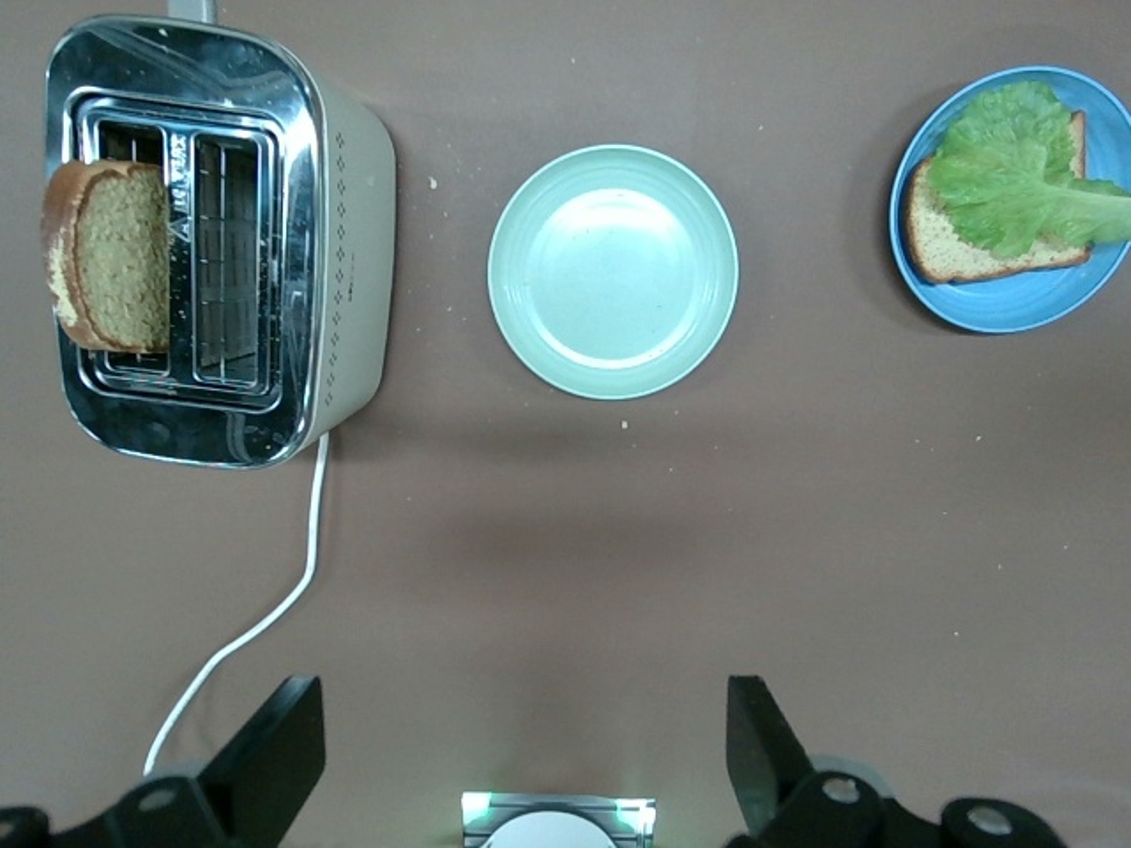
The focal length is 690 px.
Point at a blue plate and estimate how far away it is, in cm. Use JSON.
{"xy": [1022, 301], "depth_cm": 56.3}
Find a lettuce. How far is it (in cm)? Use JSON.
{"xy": [1002, 177], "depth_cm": 51.0}
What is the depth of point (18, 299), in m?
0.57
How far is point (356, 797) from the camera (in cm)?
69.4
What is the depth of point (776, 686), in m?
0.66
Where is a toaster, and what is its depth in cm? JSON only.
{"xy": [276, 163], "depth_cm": 37.5}
